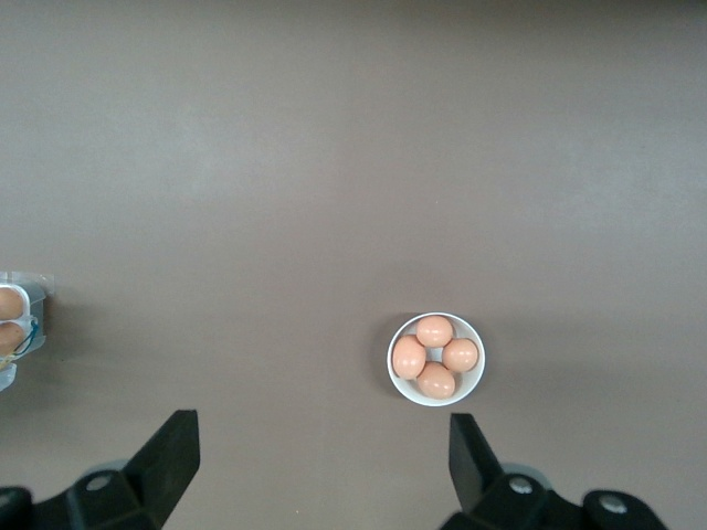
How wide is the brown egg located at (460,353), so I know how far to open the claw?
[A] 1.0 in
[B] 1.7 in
[B] 1.7 in
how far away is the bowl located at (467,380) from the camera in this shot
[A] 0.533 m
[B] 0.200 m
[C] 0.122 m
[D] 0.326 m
[A] 0.533 m
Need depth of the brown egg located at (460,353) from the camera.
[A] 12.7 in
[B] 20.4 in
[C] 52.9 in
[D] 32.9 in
[B] 20.4 in
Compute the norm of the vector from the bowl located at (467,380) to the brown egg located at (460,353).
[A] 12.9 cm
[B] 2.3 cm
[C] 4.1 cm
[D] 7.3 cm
[C] 4.1 cm
